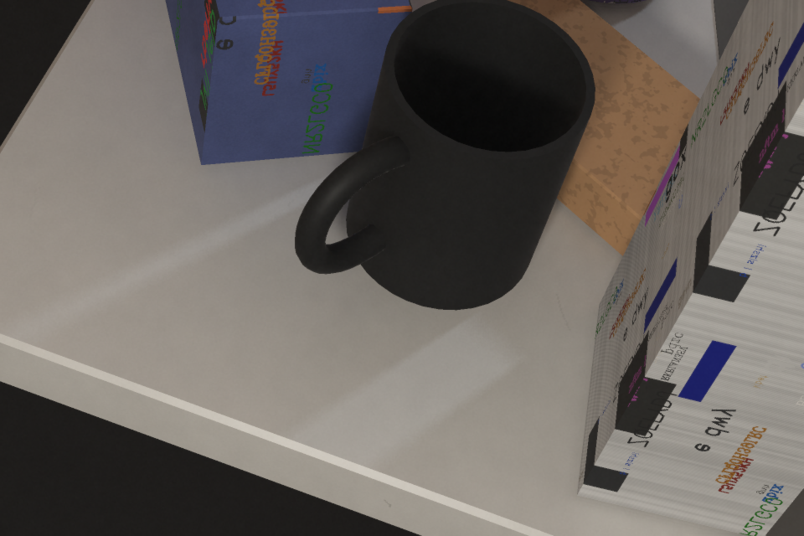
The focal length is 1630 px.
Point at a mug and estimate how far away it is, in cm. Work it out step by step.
Location: (444, 188)
Endpoints: (369, 118), (557, 196)
Size in pixels = √((557 - 369)² + (196 - 118)²) = 204 px
Real size ≈ 6.7 cm
Distance from the camera = focal length · real size / size in pixels = 1630 · 6.7 / 204 = 53.5 cm
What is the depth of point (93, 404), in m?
0.543
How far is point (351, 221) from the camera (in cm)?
56.8
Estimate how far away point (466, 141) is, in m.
0.589
